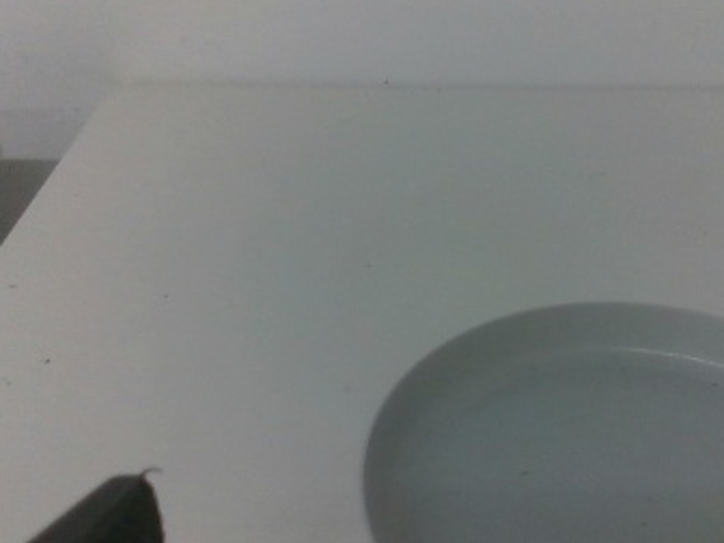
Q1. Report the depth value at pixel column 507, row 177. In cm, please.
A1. 50.0 centimeters

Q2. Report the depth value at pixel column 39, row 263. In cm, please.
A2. 45.0 centimeters

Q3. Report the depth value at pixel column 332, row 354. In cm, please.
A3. 38.3 centimeters

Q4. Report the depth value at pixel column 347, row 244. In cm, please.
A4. 45.3 centimeters

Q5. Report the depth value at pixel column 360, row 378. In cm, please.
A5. 37.1 centimeters

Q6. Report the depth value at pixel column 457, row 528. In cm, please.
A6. 30.3 centimeters

